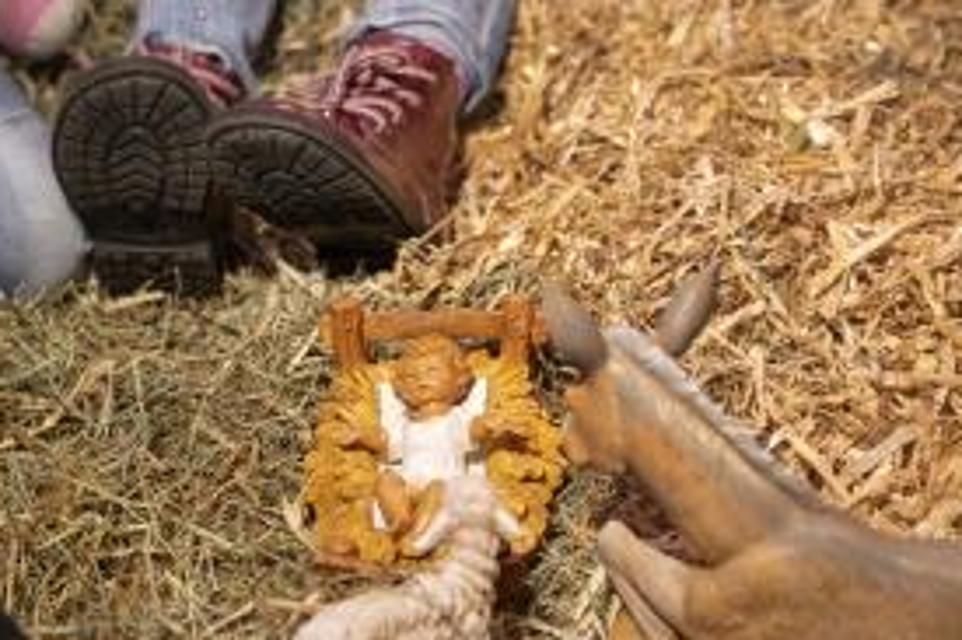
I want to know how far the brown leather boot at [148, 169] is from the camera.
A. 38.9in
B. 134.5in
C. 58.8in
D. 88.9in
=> C
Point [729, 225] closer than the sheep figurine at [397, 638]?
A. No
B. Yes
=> A
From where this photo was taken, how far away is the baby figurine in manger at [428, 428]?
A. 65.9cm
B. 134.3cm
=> B
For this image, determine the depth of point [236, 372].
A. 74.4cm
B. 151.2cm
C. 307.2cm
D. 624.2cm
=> B
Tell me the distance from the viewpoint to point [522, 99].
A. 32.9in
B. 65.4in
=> B
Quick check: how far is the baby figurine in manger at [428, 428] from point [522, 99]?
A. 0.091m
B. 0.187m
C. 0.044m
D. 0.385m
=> D
